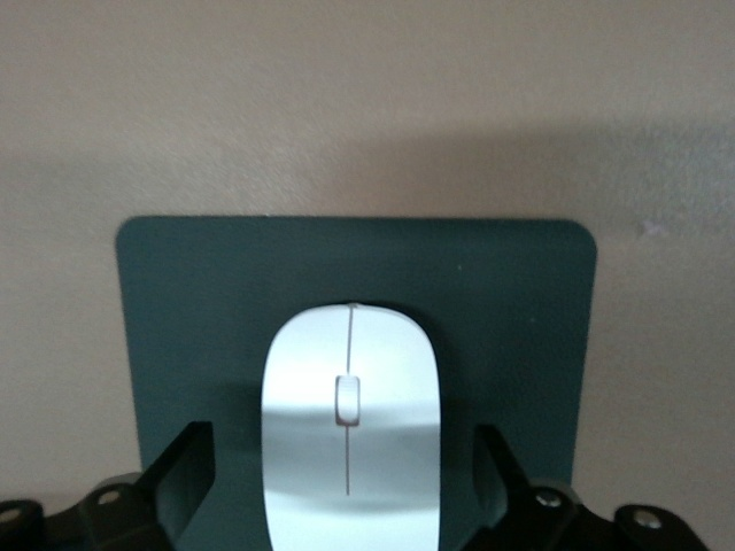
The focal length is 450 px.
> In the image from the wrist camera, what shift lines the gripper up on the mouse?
0.4 centimeters right and 2.3 centimeters up in the end effector's frame.
